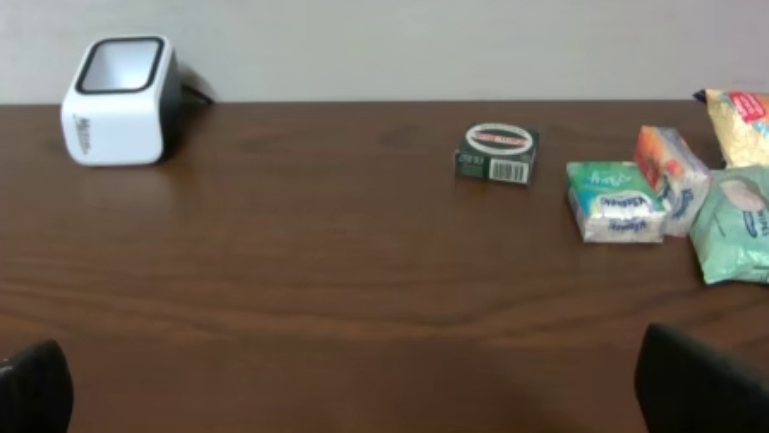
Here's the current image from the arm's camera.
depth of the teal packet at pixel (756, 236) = 34.5 centimetres
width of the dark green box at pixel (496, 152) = 6.0 centimetres
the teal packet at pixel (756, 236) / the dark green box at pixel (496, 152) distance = 18.2 centimetres
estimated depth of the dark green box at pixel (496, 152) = 45.6 centimetres
